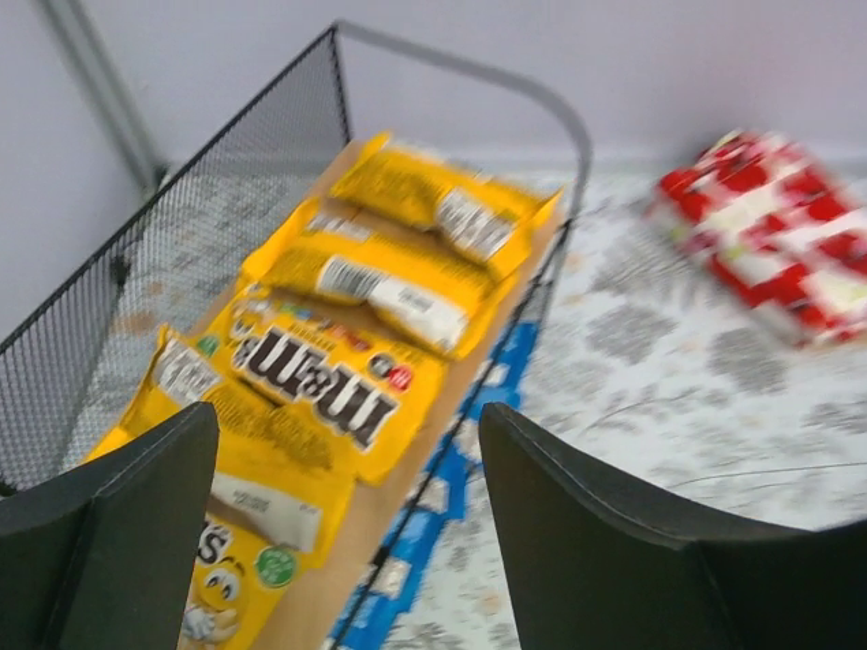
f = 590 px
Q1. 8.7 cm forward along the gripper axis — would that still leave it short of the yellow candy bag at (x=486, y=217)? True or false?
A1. True

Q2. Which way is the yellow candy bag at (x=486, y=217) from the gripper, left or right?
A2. right

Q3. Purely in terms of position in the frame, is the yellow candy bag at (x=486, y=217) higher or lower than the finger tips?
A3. Higher

